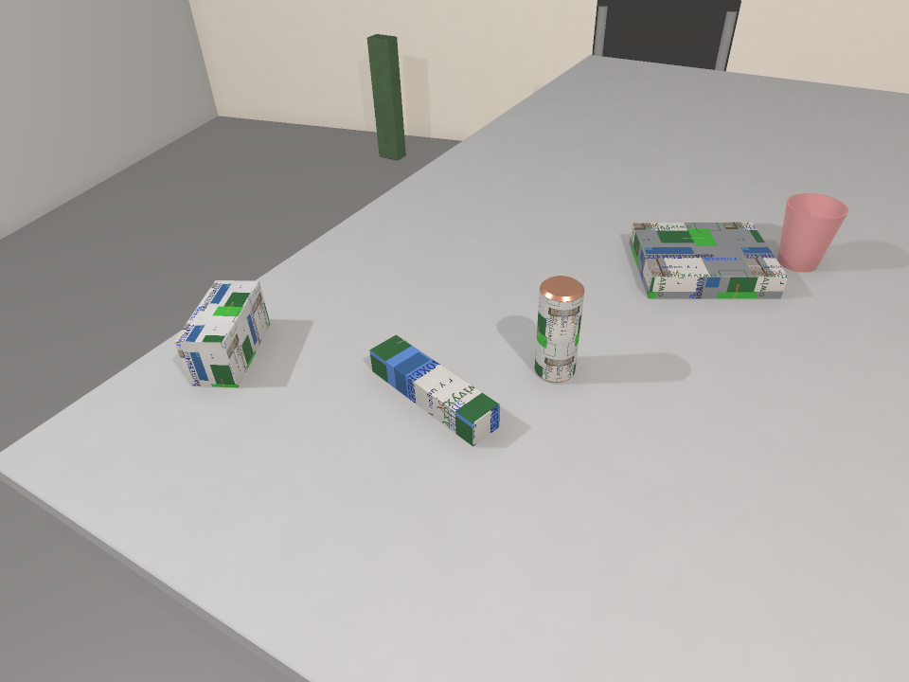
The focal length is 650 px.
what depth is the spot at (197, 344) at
800 mm

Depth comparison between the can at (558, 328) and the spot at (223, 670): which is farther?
the spot at (223, 670)

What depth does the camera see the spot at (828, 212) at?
1006 mm

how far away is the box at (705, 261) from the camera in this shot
976 mm

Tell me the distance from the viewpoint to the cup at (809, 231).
968 mm

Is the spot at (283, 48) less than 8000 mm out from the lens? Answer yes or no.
yes

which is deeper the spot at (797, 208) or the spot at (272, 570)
the spot at (797, 208)

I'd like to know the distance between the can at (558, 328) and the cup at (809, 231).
475 mm

